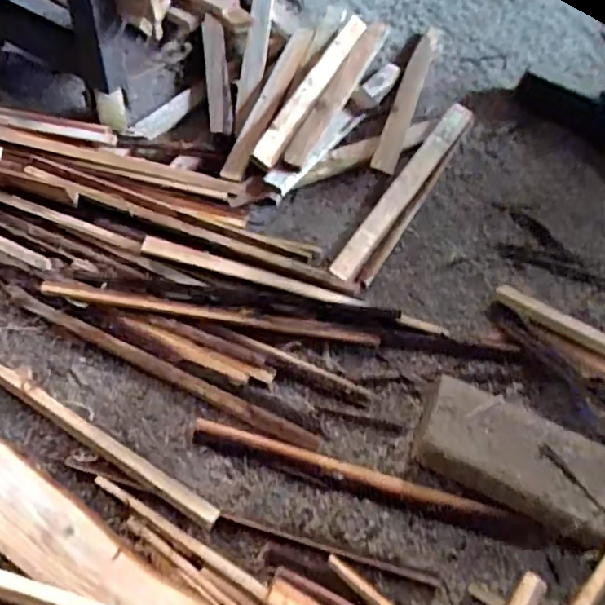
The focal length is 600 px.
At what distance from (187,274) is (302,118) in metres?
0.350

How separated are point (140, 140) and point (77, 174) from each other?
0.129 m

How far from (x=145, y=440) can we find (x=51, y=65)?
24.55 inches

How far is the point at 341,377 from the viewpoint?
863 millimetres

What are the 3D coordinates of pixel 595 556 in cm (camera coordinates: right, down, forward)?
(35.8, 31.0, 73.6)

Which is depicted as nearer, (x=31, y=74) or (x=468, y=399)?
(x=468, y=399)

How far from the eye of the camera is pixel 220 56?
1027 mm

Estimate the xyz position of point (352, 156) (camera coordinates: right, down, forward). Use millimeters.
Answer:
(89, -259, 1068)

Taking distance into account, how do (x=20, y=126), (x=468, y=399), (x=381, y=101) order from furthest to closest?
1. (x=381, y=101)
2. (x=20, y=126)
3. (x=468, y=399)

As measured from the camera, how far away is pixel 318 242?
0.988 metres

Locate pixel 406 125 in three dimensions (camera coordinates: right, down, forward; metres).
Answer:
(0.196, -0.335, 1.140)

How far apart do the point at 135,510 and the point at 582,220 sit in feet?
2.879

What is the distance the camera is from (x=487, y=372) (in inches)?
35.86

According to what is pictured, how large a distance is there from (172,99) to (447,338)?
2.059ft

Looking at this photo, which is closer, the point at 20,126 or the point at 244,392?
the point at 244,392

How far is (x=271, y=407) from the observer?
0.845 meters

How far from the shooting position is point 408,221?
1033mm

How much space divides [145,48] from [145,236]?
1.101 feet

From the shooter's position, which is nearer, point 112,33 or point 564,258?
point 112,33

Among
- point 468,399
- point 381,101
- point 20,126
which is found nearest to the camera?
point 468,399

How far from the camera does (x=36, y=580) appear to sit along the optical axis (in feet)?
2.295

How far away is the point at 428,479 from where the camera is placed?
2.612 feet

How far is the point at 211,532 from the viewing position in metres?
0.750
